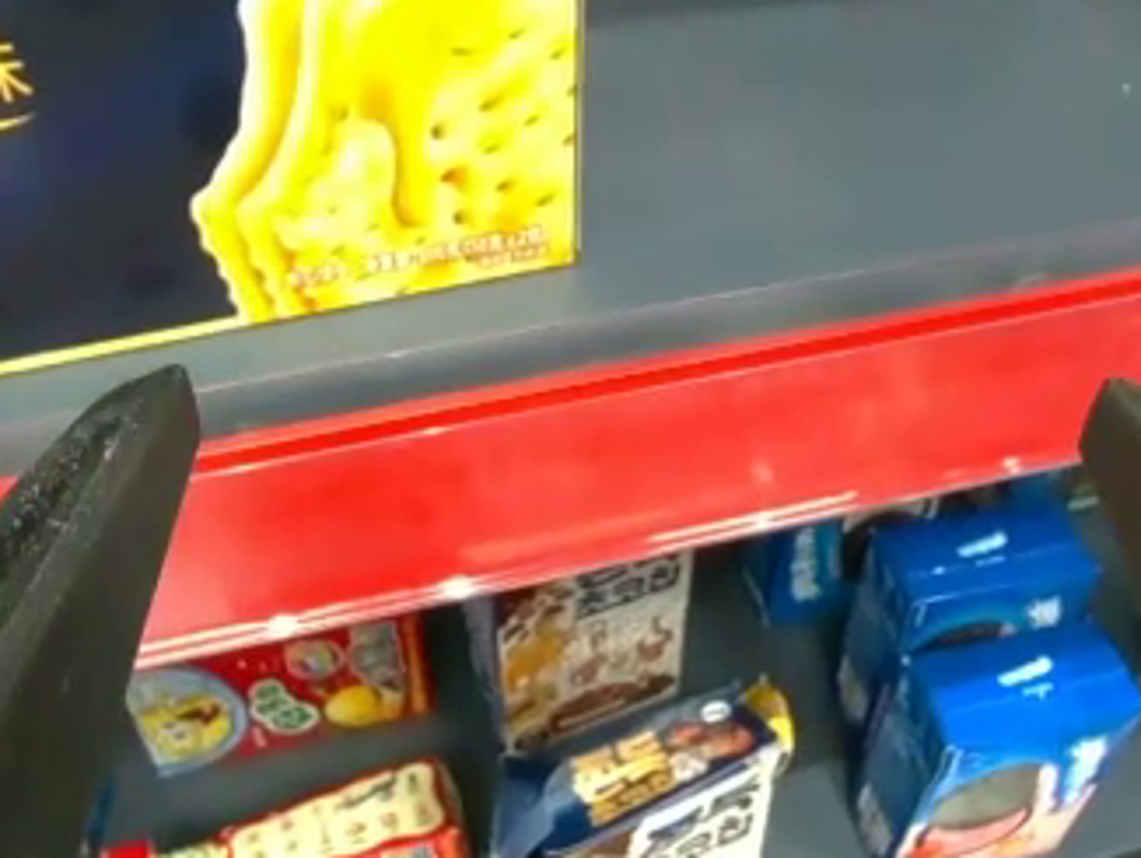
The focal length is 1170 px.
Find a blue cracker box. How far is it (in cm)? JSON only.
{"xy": [1006, 723], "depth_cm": 49.0}
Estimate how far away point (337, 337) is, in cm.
21.6
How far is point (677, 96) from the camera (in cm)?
27.8
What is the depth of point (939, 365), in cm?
22.8
